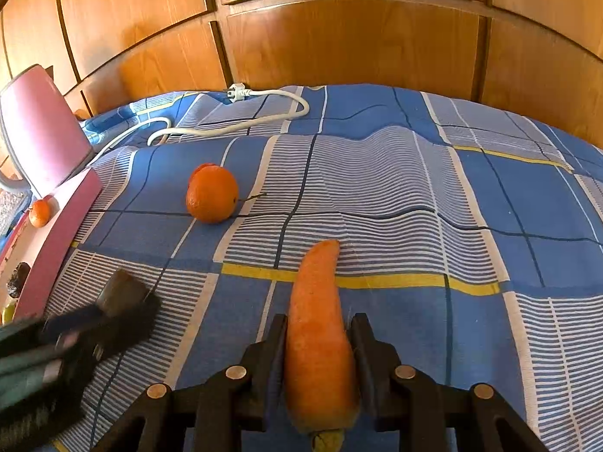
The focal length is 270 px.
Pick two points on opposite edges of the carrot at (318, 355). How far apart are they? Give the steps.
Real size: about 2.5 cm
Opposite edges: (284, 360), (352, 351)
Size in the image = sqrt((352 - 284)^2 + (360 - 351)^2) = 69 px
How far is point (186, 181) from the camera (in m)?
0.209
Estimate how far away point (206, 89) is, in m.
0.351
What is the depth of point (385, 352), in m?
0.088
